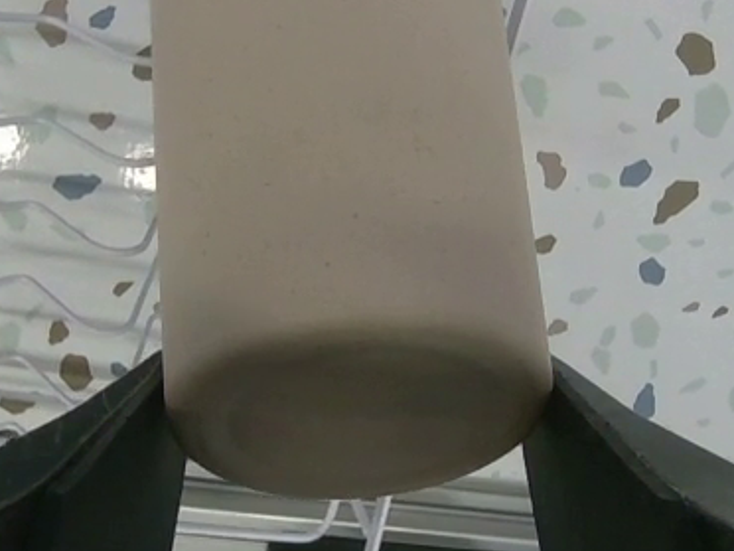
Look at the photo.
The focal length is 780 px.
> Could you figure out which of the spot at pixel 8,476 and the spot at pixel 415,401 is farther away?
spot at pixel 415,401
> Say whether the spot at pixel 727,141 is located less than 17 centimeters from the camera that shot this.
No
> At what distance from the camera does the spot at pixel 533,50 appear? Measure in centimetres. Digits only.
33.3
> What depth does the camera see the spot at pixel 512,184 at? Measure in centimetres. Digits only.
12.9
